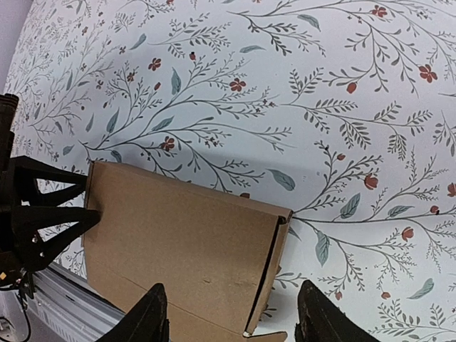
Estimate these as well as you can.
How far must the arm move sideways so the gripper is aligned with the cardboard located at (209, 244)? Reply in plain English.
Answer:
The lateral offset of the cardboard from the gripper fingertips is 1.4 centimeters to the left.
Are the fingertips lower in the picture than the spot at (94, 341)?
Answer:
No.
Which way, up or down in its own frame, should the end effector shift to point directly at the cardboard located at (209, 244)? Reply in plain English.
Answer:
In the end effector's frame, pointing straight at the cardboard located at (209, 244) requires the gripper to move down.
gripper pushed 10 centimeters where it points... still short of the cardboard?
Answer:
No.
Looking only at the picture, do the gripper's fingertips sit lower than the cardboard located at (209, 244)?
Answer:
Yes.
